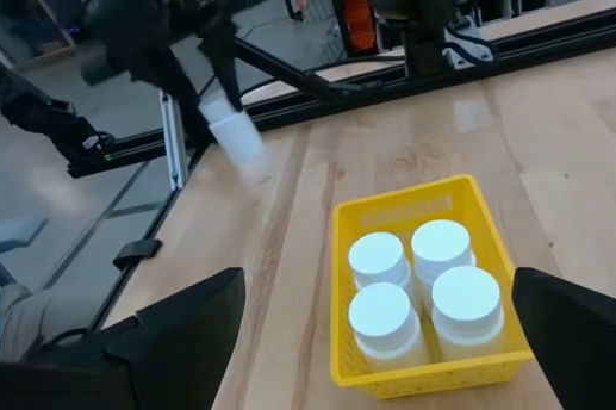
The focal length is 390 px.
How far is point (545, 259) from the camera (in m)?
0.290
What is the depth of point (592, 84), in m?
0.433
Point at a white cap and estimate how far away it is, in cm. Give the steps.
Pixel: (381, 314)
Opposite edges: (368, 286), (396, 347)
Span in the image = sqrt((396 - 368)^2 + (347 - 286)^2) = 67 px
True span ≈ 3.7 cm
Depth = focal length * true span / span in the image = 390 * 3.7 / 67 = 21.5 cm
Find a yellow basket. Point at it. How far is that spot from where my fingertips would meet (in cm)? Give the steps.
Where the fingertips would meet: at (376, 282), depth ≈ 10.9 cm
Yellow basket: at (392, 212), depth ≈ 31.1 cm
Forward = object depth - fingertip depth = 31.1 - 10.9 = 20.2 cm
Right of the fingertips ≈ 3.2 cm
Down from the fingertips ≈ -2.1 cm
Total distance = sqrt(forward^2 + right^2 + down^2) = sqrt(20.2^2 + 3.2^2 + (-2.1)^2) = 20.6 cm
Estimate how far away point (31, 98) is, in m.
0.590
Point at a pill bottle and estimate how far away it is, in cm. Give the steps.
Pixel: (442, 252)
Opposite edges: (414, 271), (474, 258)
Span in the image = sqrt((474 - 414)^2 + (271 - 258)^2) = 61 px
True span ≈ 3.7 cm
Depth = focal length * true span / span in the image = 390 * 3.7 / 61 = 23.7 cm
